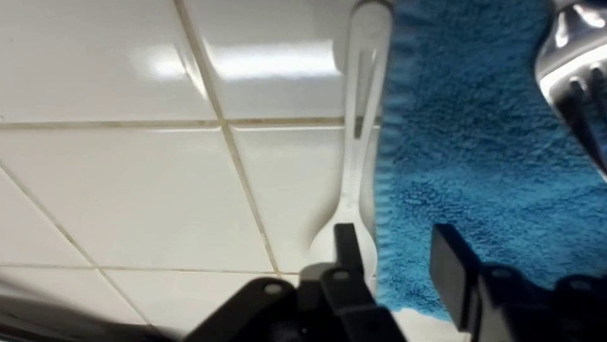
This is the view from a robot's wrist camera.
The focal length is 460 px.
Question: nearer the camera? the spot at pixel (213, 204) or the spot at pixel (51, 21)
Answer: The spot at pixel (51, 21).

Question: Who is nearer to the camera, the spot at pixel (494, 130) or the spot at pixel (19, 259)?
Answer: The spot at pixel (494, 130).

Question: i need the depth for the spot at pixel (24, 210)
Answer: 9.4 in.

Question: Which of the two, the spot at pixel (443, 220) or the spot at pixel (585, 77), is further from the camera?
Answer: The spot at pixel (443, 220).

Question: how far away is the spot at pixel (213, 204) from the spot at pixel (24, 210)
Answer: 4.0 in.

